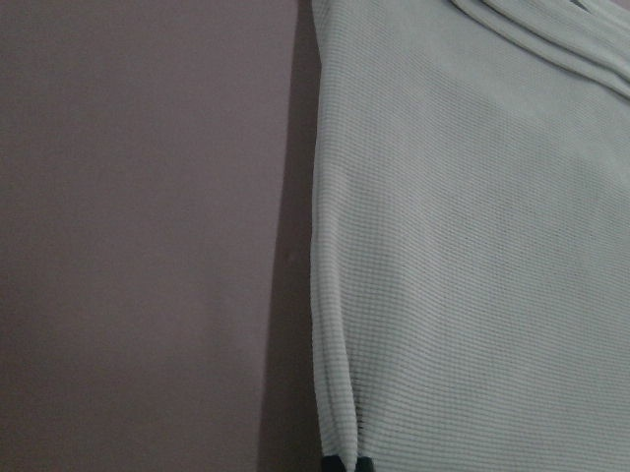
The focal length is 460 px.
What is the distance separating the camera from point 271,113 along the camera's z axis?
0.656 ft

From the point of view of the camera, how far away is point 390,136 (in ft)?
0.690

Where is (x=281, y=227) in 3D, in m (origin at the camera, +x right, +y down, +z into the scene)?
(-0.014, -0.005, 0.189)

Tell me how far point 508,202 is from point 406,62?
0.285 ft

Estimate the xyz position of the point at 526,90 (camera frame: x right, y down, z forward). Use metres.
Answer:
(0.118, -0.083, 0.257)

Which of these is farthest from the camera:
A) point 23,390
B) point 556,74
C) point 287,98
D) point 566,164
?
point 556,74

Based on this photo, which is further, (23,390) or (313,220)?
(313,220)

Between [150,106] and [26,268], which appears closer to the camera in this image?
[26,268]

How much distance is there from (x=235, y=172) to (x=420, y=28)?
13.1 cm

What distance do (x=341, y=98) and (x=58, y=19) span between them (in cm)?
11.8

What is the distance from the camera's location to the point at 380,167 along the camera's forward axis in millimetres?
201

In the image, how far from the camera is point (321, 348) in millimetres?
165

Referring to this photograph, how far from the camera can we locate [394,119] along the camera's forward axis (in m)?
0.215

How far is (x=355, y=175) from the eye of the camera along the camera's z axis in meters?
0.195

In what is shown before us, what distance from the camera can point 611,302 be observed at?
23.9 centimetres

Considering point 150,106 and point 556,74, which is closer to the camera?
point 150,106

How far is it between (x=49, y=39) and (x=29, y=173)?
55mm

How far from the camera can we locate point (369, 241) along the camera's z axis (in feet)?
0.612

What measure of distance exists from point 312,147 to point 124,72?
82 millimetres

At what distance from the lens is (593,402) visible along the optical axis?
8.58 inches

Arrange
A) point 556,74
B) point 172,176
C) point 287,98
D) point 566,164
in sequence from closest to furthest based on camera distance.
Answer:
point 172,176 → point 287,98 → point 566,164 → point 556,74

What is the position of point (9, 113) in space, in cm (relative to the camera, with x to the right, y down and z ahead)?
(-11.0, -4.5, 16.4)

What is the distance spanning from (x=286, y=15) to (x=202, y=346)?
0.508ft
